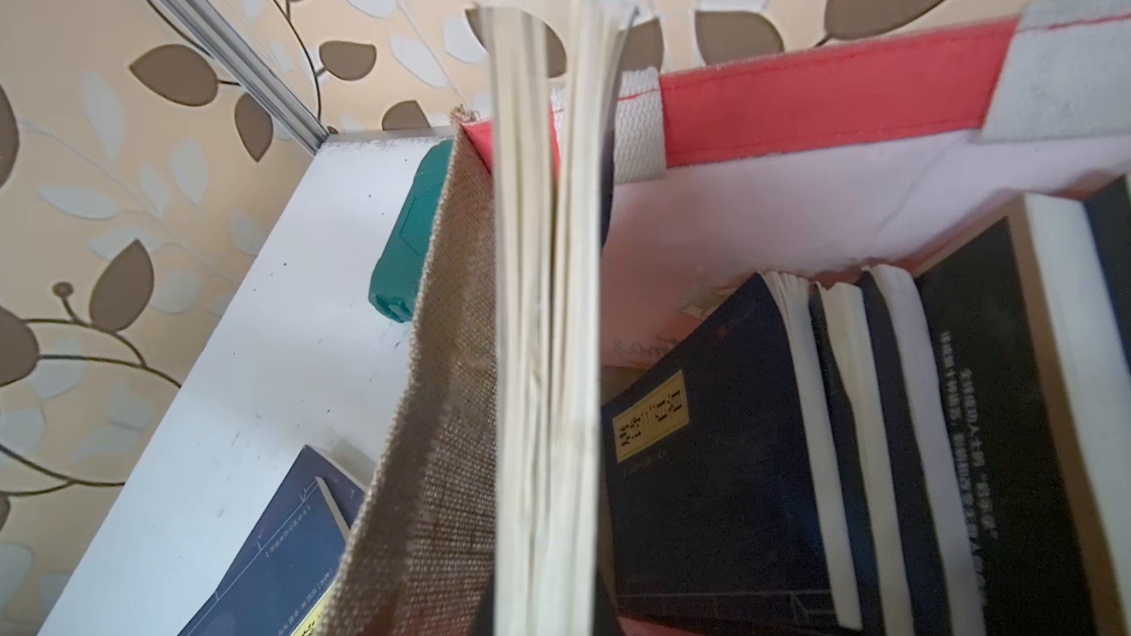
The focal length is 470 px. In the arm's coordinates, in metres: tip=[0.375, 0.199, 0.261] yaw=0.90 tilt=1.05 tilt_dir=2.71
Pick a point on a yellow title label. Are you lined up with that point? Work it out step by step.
Yellow title label: at (658, 414)
Going straight down, the gripper lands at: (669, 610)
Offset right in the image ≈ 0.008 m (measured in the arm's xy plane; from this camera angle, the point appears left of the landing spot)
Offset up in the image ≈ 0.096 m
Image right, in the arm's axes = (cos(yaw), sin(yaw)) = (cos(0.90), sin(0.90)) = (0.622, 0.783)
Image up, in the arm's axes = (-sin(yaw), cos(yaw)) = (-0.783, 0.622)
Move = offset right · image right + offset up · image up = 0.008 · (0.622, 0.783) + 0.096 · (-0.783, 0.622) = (-0.070, 0.066) m
New position = tip + move = (0.375, 0.199) + (-0.070, 0.066) = (0.305, 0.265) m
Distance to move = √((-0.070)² + 0.066²) = 0.096 m
Lined up (within 0.02 m)? 0.096 ≥ 0.02, so no
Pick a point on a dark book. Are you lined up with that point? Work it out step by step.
Dark book: at (709, 478)
Going straight down, the gripper lands at: (669, 610)
Offset right in the image ≈ 0.032 m
Offset up in the image ≈ 0.053 m
Image right, in the arm's axes = (cos(yaw), sin(yaw)) = (cos(0.90), sin(0.90)) = (0.622, 0.783)
Image up, in the arm's axes = (-sin(yaw), cos(yaw)) = (-0.783, 0.622)
Move = offset right · image right + offset up · image up = 0.032 · (0.622, 0.783) + 0.053 · (-0.783, 0.622) = (-0.022, 0.058) m
New position = tip + move = (0.375, 0.199) + (-0.022, 0.058) = (0.353, 0.257) m
Distance to move = √((-0.022)² + 0.058²) = 0.062 m
Lined up (within 0.02 m)? 0.062 ≥ 0.02, so no
